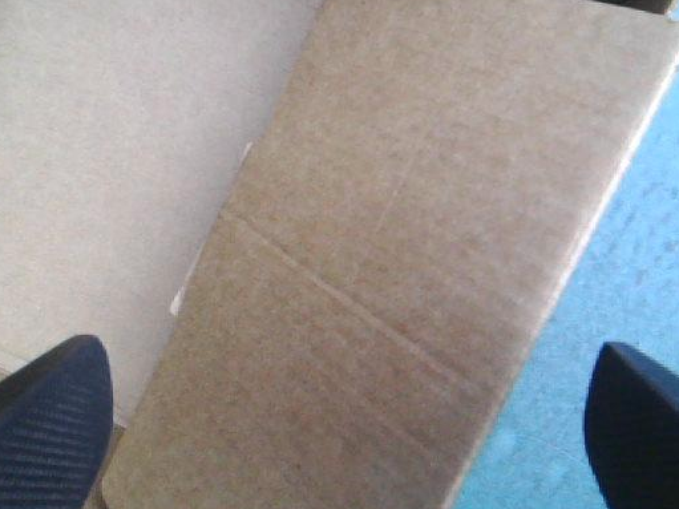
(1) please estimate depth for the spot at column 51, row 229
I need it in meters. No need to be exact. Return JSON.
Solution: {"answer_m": 0.24}
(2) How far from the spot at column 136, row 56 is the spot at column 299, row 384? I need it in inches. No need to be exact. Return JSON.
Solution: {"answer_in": 6}
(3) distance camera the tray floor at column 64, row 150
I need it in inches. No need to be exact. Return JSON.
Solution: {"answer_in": 9}
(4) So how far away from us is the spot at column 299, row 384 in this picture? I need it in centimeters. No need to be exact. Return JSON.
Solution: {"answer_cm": 16}
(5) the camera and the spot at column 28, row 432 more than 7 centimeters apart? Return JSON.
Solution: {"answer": true}
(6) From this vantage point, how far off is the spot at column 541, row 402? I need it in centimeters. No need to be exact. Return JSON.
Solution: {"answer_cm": 24}
